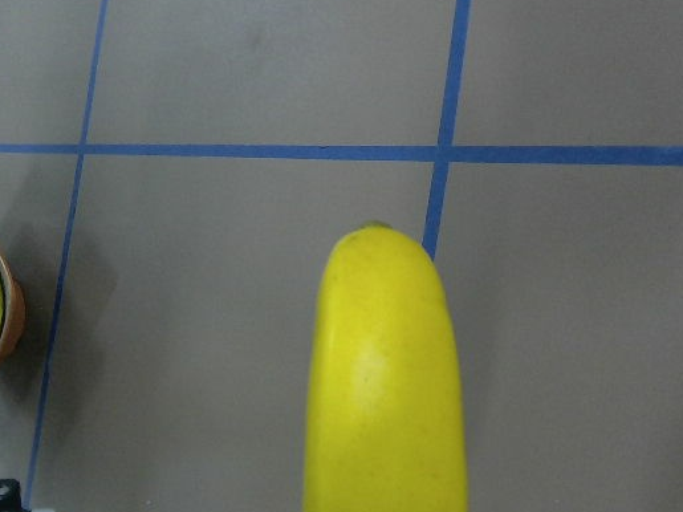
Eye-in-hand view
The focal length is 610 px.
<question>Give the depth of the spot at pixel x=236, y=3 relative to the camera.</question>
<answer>Approximately 50.8 centimeters.</answer>
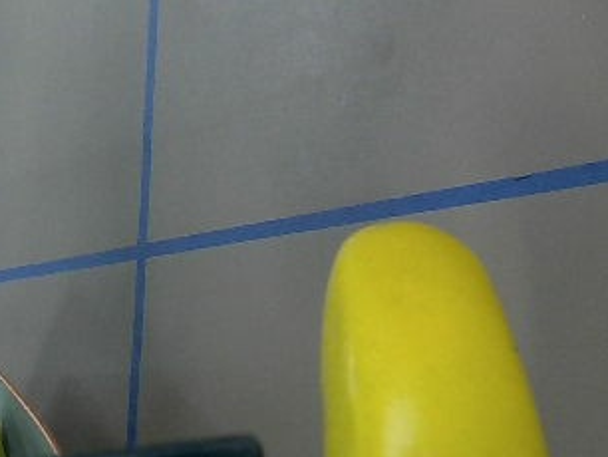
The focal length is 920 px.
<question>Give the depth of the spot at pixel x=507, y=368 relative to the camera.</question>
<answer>Approximately 14.5 centimeters.</answer>
